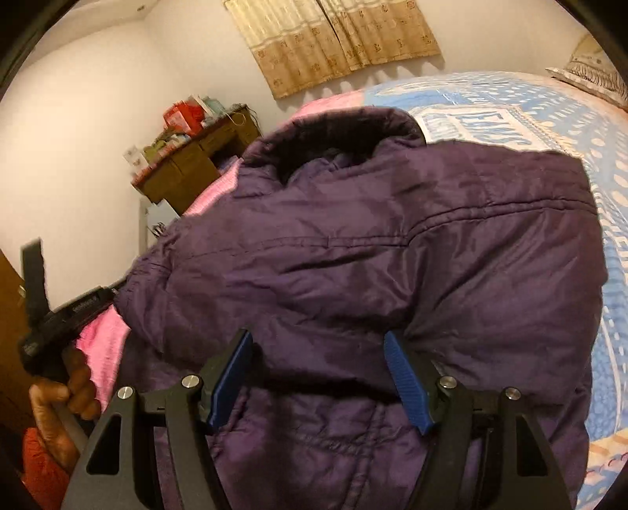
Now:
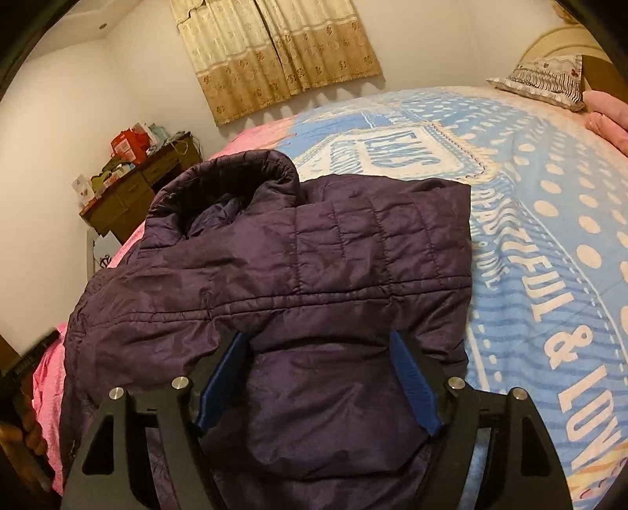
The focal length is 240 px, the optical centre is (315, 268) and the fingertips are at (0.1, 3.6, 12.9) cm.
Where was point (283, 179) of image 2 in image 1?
[412, 136]
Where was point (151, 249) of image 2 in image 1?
[247, 197]
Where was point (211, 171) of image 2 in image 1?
[317, 125]
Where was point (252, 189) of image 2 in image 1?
[370, 144]
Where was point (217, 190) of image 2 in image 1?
[319, 146]
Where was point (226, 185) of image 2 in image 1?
[332, 140]
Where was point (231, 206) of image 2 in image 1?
[342, 160]
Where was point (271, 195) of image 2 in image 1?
[400, 149]
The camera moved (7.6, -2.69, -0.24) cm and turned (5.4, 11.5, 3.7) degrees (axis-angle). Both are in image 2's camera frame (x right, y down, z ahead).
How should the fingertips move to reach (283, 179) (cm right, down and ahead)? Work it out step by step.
In image 1: (412, 136)
Lens distortion: too large to triangulate
Depth ~ 23.2 cm
Right of the camera ~ -3.3 cm
Down from the camera ~ -9.1 cm
Offset = (right, down, depth) - fingertips = (-3.3, -9.1, 23.2) - (0.1, 3.6, 12.9) = (-3.4, -12.7, 10.3) cm
Between the fingers? no
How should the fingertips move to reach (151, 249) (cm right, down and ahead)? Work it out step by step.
In image 1: (247, 197)
Lens distortion: too large to triangulate
Depth ~ 26.1 cm
Right of the camera ~ -21.5 cm
Down from the camera ~ -2.5 cm
Offset = (right, down, depth) - fingertips = (-21.5, -2.5, 26.1) - (0.1, 3.6, 12.9) = (-21.6, -6.1, 13.2) cm
Between the fingers? no
